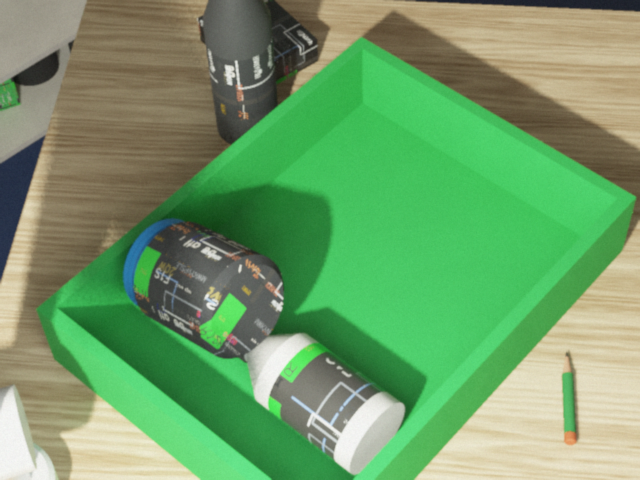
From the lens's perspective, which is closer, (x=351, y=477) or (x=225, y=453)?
(x=225, y=453)

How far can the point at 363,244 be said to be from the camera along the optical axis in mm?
1150

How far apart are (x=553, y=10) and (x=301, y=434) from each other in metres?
0.56

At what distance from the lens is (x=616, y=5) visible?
2496mm

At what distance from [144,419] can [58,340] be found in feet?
0.32

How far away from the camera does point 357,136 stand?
1.23m

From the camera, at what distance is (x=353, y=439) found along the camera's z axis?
968mm

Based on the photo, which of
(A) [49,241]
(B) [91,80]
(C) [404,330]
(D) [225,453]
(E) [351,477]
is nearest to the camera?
(D) [225,453]

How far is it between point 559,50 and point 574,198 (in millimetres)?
231

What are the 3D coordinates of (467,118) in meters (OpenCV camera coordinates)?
(0.131, -0.108, 1.154)

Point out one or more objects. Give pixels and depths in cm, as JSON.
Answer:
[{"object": "jar", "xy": [204, 287], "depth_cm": 96.7}]

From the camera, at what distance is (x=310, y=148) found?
4.006 ft

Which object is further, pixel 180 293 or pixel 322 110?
pixel 322 110

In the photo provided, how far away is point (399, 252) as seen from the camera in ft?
3.75

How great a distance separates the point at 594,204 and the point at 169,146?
40.1 centimetres

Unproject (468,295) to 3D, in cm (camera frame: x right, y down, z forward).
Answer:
(12.7, 4.8, 111.4)

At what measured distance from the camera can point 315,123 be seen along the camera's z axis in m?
1.20

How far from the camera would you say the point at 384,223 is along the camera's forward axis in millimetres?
1164
